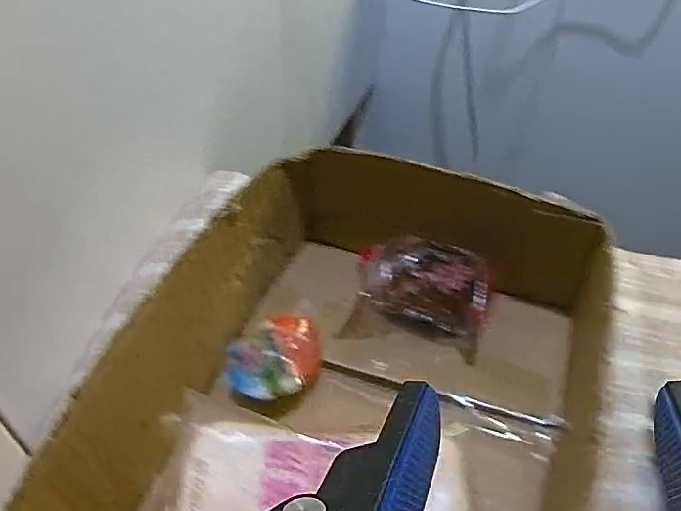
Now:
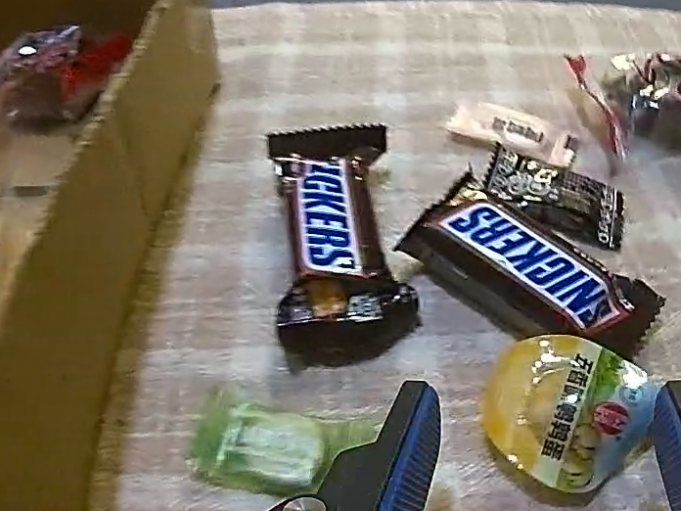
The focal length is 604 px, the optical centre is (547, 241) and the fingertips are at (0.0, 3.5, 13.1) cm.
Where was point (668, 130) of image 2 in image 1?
out of view
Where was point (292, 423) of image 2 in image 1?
out of view
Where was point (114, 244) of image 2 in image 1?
[574, 492]
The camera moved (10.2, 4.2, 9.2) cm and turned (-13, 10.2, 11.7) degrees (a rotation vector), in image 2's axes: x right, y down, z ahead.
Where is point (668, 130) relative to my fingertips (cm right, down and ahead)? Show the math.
Match in image 1: out of view, so can't triangulate
Estimated depth ≈ 24.3 cm
Right of the camera ≈ 5.0 cm
Down from the camera ≈ -4.6 cm
From the fingertips = (right, down, depth) − fingertips = (5.0, -4.6, 24.3) − (0.0, 3.5, 13.1) = (5.0, -8.1, 11.2) cm
Between the fingers? no
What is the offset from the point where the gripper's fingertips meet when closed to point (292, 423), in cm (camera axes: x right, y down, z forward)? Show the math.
Match in image 1: out of view, so can't triangulate
Estimated depth ≈ 14.2 cm
Right of the camera ≈ -6.6 cm
Down from the camera ≈ 4.7 cm
From the fingertips = (right, down, depth) − fingertips = (-6.6, 4.7, 14.2) − (0.0, 3.5, 13.1) = (-6.6, 1.2, 1.1) cm
Between the fingers? no
